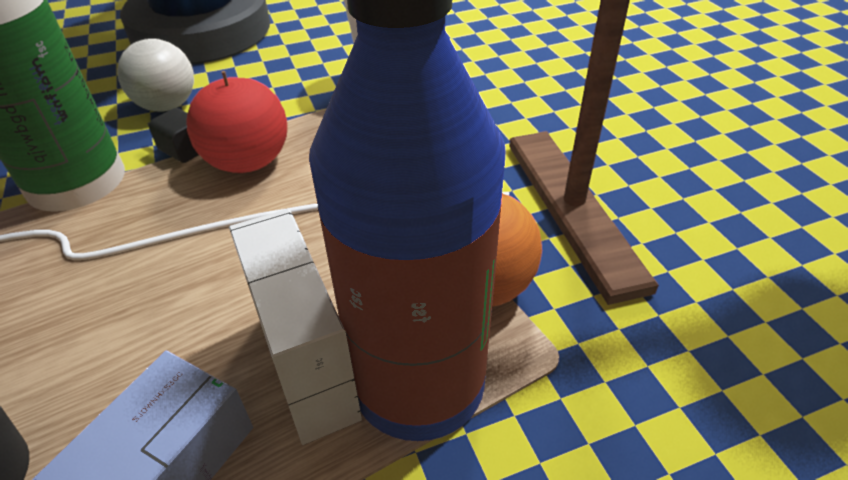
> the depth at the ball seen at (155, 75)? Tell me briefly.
0.461 m or so.
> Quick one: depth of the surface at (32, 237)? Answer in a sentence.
I'd say 0.388 m.
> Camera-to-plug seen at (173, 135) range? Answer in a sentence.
That's 0.424 m.
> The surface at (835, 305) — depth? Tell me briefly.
0.338 m from the camera.
